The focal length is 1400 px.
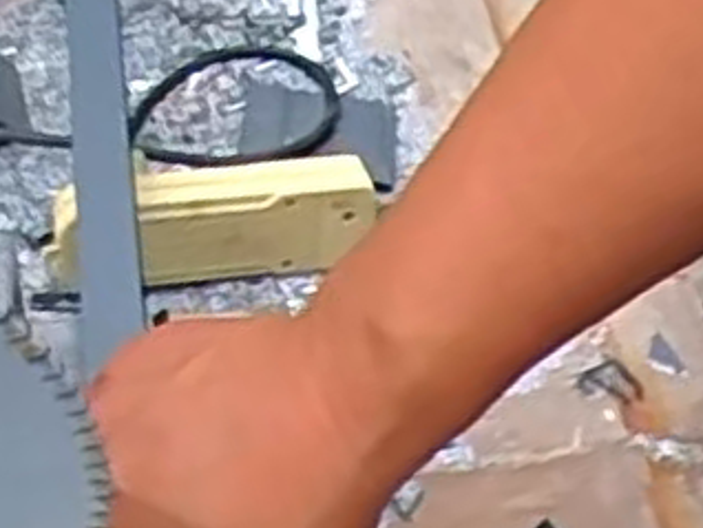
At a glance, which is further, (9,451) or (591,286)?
(591,286)

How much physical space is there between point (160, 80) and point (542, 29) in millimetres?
459

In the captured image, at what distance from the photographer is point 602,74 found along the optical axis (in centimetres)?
36.2

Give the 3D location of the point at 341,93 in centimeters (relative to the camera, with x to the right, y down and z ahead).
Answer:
(-0.6, -10.0, 82.1)

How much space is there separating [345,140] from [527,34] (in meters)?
0.41

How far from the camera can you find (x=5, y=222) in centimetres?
74.7

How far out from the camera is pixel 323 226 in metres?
0.72

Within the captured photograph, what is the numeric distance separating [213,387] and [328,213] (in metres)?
0.29

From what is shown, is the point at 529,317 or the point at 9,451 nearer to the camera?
the point at 9,451

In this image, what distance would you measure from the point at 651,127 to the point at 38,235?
0.45 m

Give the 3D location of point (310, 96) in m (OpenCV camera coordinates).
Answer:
(-0.024, -0.098, 0.812)

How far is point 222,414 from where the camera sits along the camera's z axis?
42.3cm

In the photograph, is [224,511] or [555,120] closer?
[555,120]

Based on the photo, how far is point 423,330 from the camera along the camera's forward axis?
391mm

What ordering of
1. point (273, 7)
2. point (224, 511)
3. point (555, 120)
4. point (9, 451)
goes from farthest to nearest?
point (273, 7) → point (224, 511) → point (555, 120) → point (9, 451)

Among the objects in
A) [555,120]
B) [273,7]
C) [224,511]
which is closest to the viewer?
[555,120]

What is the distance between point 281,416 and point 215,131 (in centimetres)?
40.1

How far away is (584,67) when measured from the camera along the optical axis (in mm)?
366

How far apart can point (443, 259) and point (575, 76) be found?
0.06m

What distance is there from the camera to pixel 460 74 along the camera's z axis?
866 mm

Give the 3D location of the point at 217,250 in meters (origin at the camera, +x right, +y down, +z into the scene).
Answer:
(-0.068, -0.007, 0.715)

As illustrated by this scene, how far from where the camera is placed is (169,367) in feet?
1.48

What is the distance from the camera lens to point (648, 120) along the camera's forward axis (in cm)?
35.4
